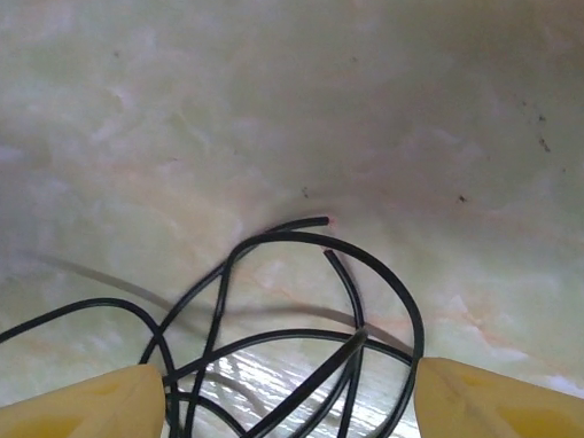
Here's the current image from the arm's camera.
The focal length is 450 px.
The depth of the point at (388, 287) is 0.16 meters.
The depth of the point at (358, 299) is 0.16 meters.
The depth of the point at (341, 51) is 0.15 meters.
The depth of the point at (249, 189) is 0.16 meters.
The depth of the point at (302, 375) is 0.17 meters.
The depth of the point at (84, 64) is 0.17 meters.
